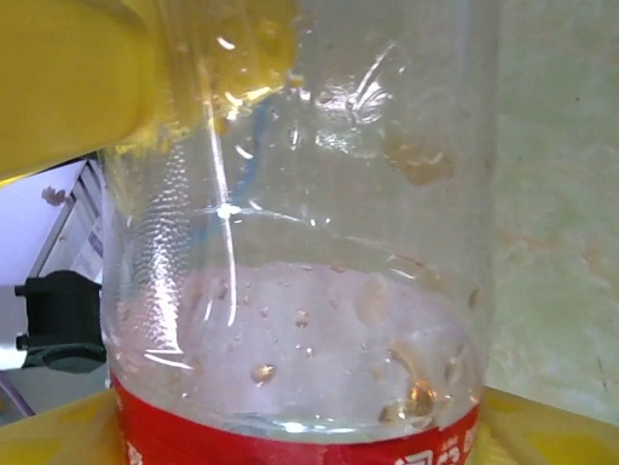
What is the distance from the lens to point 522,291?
0.982 ft

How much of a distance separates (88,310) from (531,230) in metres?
0.374

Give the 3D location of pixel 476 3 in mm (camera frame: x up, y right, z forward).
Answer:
(166, 121, 343)

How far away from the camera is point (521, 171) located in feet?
1.018

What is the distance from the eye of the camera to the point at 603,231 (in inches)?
10.93

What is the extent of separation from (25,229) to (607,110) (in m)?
0.754

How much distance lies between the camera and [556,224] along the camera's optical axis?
293mm

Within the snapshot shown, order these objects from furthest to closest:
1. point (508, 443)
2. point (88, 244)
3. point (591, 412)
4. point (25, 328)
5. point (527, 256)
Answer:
point (88, 244) > point (25, 328) > point (527, 256) > point (591, 412) > point (508, 443)

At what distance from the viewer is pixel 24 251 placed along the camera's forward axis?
2.398 feet

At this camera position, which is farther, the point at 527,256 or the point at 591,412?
the point at 527,256

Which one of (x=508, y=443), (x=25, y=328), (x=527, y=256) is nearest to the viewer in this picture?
(x=508, y=443)

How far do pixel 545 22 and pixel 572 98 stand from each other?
0.191ft

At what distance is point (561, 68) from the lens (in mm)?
304

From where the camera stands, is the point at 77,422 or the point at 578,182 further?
the point at 578,182

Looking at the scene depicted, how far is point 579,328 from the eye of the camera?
0.278 m

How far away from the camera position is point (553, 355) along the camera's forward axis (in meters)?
0.284

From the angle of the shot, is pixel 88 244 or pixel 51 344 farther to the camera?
pixel 88 244

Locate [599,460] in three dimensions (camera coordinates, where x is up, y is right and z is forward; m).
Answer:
(-0.032, 0.041, 0.069)

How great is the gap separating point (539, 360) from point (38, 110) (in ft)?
0.988

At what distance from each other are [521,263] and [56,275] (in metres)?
0.392

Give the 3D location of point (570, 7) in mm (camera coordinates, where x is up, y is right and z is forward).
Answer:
(144, 167, 306)

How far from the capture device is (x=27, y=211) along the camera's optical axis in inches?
27.20

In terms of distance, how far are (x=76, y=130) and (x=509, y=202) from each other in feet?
0.981
